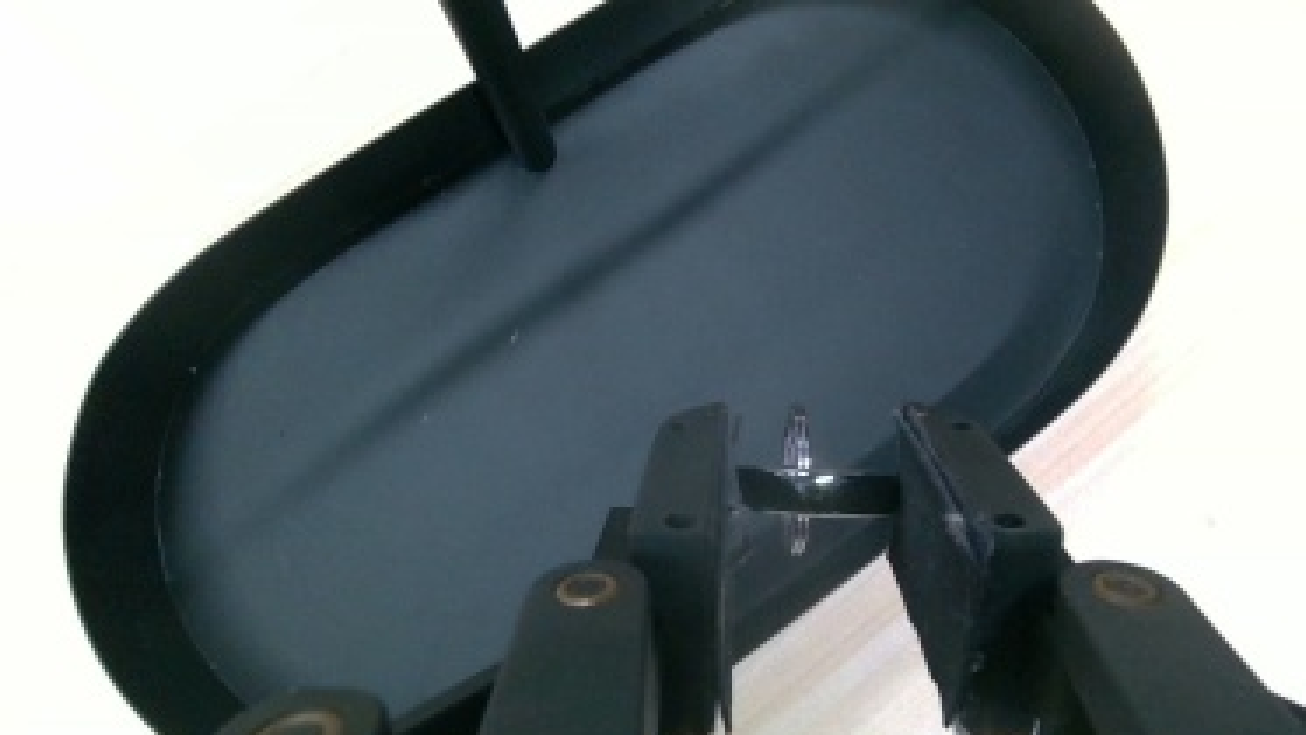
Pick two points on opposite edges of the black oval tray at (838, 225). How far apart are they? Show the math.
Physical span: about 30.2 cm
Edge pixels: (68, 547), (1140, 82)
Span in pixels = sqrt((1140 - 68)^2 + (547 - 82)^2) = 1169 px
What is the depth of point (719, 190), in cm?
22.4
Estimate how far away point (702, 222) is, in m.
0.22
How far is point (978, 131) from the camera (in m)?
0.23
